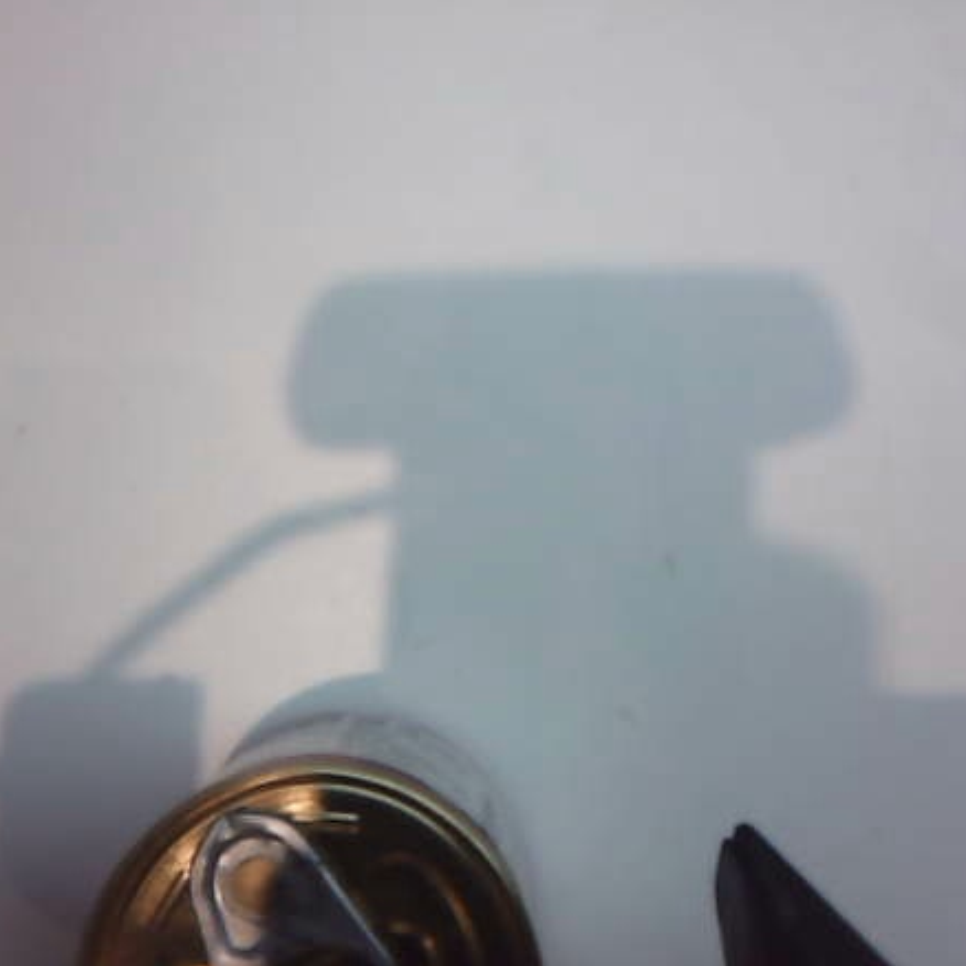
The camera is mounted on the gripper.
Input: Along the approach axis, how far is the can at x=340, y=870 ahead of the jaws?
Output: 1.2 centimetres
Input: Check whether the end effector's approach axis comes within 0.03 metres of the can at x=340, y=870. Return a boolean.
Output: True
